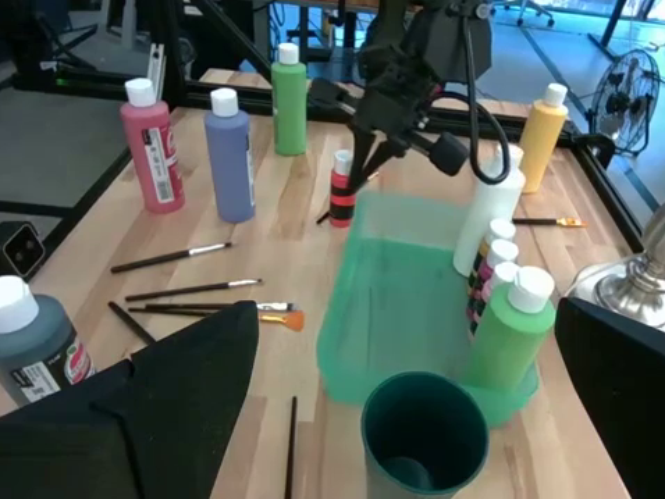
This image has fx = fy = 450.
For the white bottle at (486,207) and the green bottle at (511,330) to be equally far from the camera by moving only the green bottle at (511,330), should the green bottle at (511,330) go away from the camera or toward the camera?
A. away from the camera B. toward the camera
A
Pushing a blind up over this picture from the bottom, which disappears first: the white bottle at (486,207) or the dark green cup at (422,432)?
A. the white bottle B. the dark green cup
B
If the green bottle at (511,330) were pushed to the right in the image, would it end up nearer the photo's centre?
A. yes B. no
B
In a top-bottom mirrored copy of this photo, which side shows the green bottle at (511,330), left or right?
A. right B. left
A
